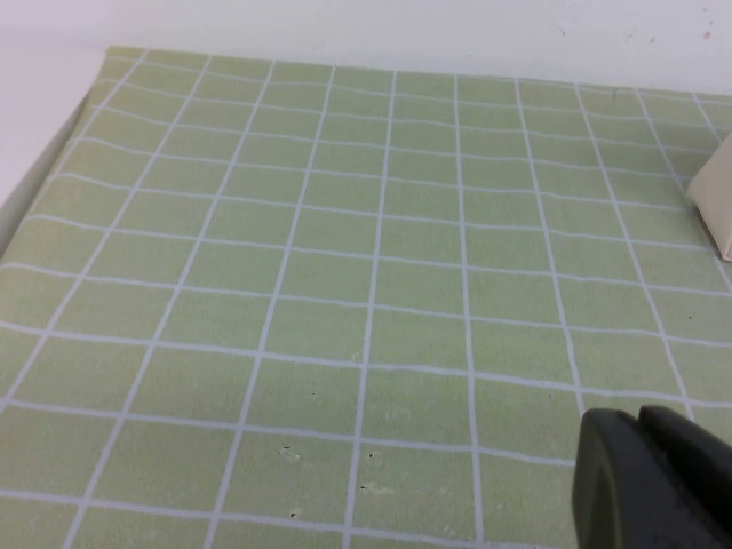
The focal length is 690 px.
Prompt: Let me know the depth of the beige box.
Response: 16.8 inches

